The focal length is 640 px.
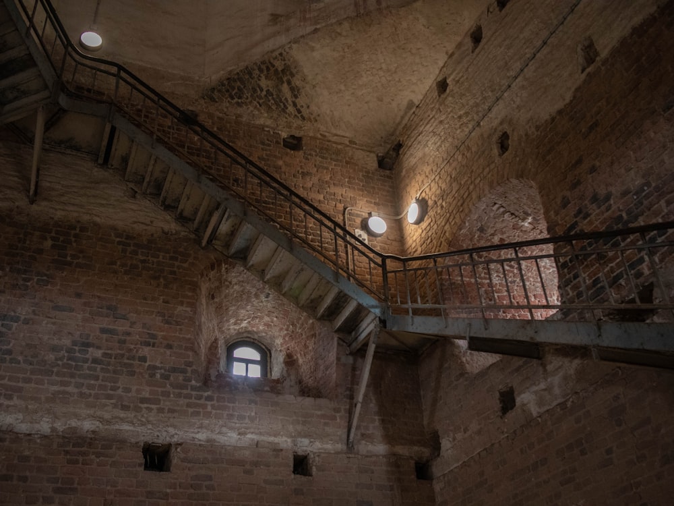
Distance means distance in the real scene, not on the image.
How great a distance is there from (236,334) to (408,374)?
3018 mm

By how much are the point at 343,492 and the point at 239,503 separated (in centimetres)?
136

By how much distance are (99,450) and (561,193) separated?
625 cm

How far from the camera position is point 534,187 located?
873 cm

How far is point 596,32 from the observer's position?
774 centimetres

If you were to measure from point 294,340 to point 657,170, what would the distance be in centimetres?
612

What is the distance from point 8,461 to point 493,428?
18.4 ft

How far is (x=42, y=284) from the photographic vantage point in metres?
8.22

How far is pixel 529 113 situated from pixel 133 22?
6831mm

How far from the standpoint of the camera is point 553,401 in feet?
23.5

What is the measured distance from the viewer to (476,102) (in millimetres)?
9953

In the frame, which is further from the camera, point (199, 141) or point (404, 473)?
point (199, 141)

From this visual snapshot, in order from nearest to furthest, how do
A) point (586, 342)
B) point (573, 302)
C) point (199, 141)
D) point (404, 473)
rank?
point (586, 342) < point (573, 302) < point (404, 473) < point (199, 141)

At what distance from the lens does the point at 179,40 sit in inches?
442

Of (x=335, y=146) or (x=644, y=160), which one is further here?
(x=335, y=146)

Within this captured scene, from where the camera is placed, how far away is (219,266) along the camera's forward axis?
948 centimetres

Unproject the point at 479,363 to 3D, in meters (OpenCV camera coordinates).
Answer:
(1.99, 1.54, 8.95)

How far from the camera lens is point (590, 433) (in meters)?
6.59

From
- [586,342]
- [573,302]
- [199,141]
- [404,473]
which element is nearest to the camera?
[586,342]

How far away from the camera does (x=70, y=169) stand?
937 cm

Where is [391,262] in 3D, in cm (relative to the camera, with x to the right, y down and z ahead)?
(92, 16, 1069)

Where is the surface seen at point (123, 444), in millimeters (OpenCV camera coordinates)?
(-2513, 2252, 7512)

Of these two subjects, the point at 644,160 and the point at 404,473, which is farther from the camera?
the point at 404,473
